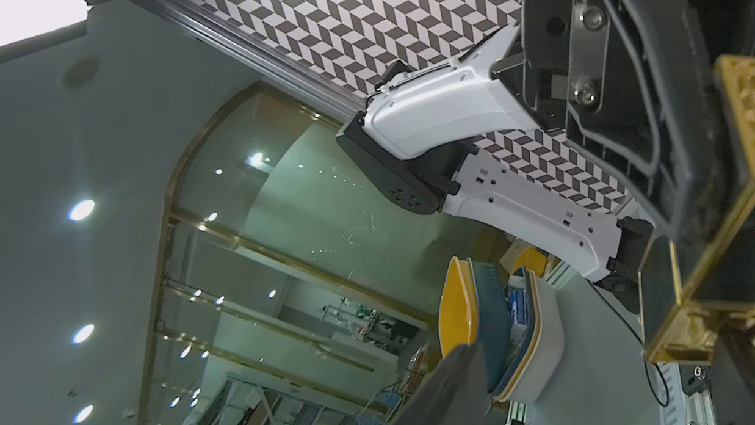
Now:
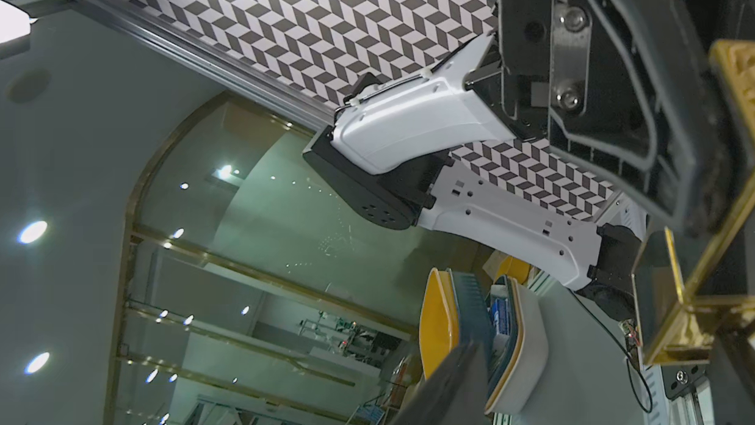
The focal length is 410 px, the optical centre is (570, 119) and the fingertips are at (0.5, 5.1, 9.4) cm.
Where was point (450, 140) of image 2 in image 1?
[475, 128]
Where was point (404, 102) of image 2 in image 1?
[432, 89]
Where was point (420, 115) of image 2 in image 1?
[447, 103]
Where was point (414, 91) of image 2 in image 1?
[442, 79]
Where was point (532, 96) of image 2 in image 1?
[552, 89]
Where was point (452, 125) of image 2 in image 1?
[478, 113]
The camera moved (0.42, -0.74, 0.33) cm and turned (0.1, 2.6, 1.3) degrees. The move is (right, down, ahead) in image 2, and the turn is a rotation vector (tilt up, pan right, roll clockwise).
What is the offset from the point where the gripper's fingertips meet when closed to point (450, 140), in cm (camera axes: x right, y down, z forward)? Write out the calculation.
In image 1: (475, 128)
Lens distortion: small, but non-square pixels can throw off triangulation
Depth by eye ≈ 32.4 cm
Right of the camera ≈ -9.5 cm
Down from the camera ≈ 1.5 cm
From the fingertips = (right, down, depth) - fingertips = (-9.5, 1.5, 32.4) - (0.5, 5.1, 9.4) = (-10.0, -3.6, 23.0) cm
Between the fingers? no
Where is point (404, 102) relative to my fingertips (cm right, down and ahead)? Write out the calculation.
In image 1: (432, 89)
Lens distortion: small, but non-square pixels can throw off triangulation
Depth by eye ≈ 31.4 cm
Right of the camera = (x - centre x) · depth / focal length = (404 - 570) · 31.4 / 410 = -12.7 cm
Down from the camera = (y - centre y) · depth / focal length = (102 - 119) · 31.4 / 410 = -1.3 cm
From the fingertips = (right, down, depth) - fingertips = (-12.7, -1.3, 31.4) - (0.5, 5.1, 9.4) = (-13.2, -6.4, 22.0) cm
Between the fingers? no
